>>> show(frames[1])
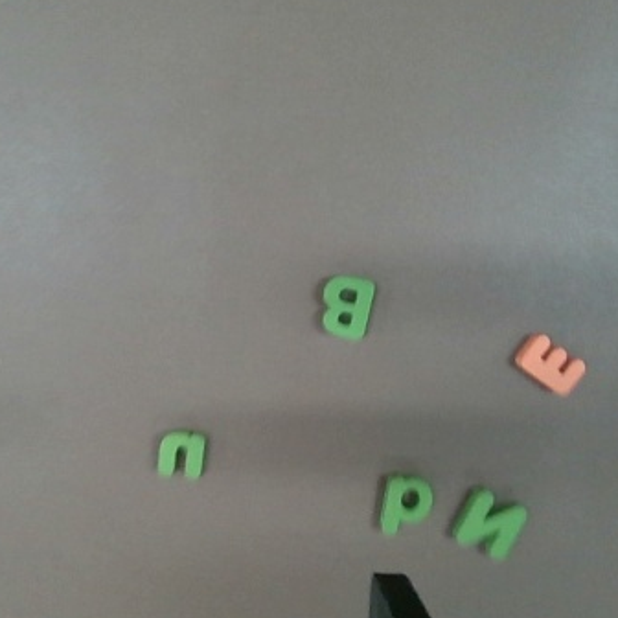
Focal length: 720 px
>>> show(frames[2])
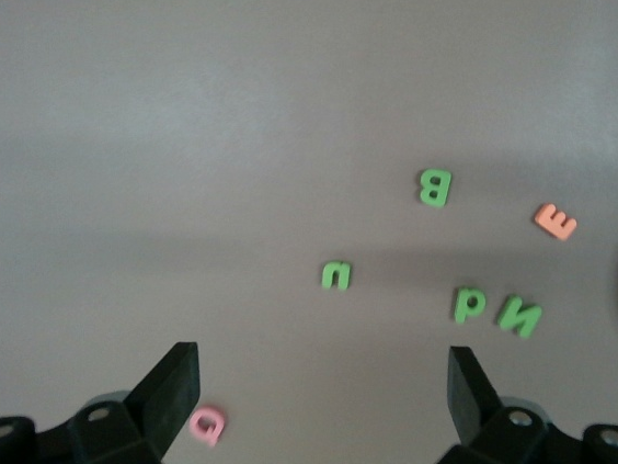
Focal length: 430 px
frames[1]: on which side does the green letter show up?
right

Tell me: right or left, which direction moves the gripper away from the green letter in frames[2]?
left

